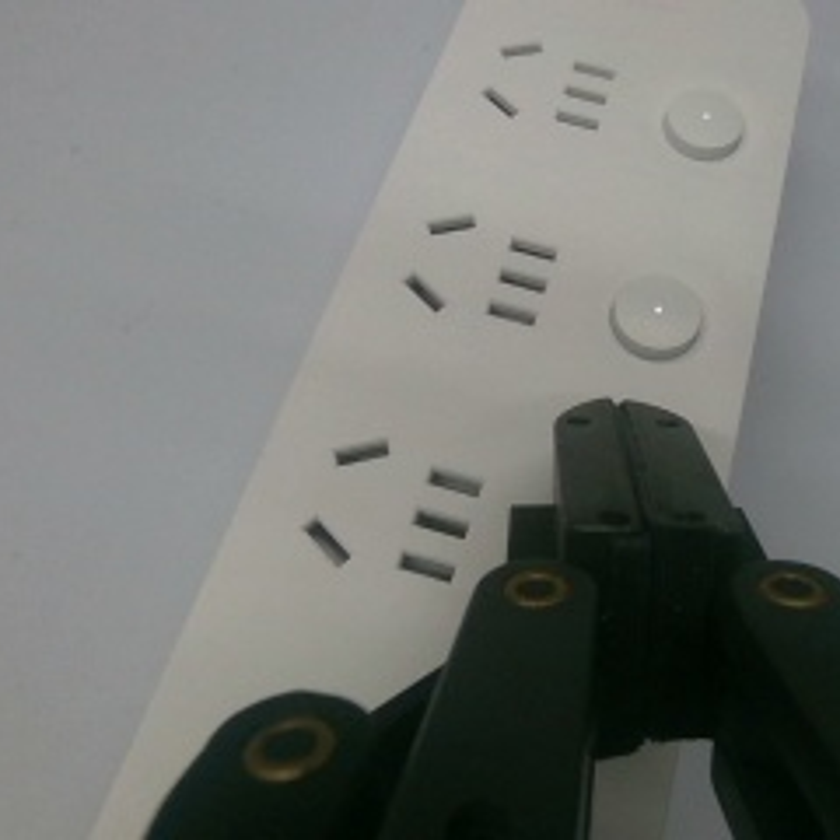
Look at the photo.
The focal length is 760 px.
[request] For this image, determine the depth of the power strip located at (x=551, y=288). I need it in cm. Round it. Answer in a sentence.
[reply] The estimated depth of the power strip located at (x=551, y=288) from the camera is 12 cm.
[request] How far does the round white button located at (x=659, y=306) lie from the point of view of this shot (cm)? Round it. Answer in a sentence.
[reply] From the viewpoint of this photo, the round white button located at (x=659, y=306) is 12 cm away.
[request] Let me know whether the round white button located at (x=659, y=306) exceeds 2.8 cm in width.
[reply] no
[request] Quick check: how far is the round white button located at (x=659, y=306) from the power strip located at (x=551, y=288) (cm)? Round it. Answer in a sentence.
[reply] The direct distance between the round white button located at (x=659, y=306) and the power strip located at (x=551, y=288) works out to 2 cm.
